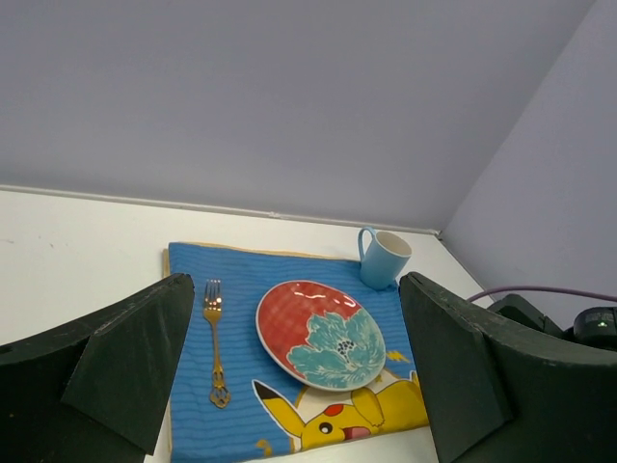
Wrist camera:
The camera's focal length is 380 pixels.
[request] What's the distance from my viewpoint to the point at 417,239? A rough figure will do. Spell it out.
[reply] forty-one inches
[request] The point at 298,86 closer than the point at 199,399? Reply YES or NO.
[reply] NO
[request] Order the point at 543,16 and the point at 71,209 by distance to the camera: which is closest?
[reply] the point at 71,209
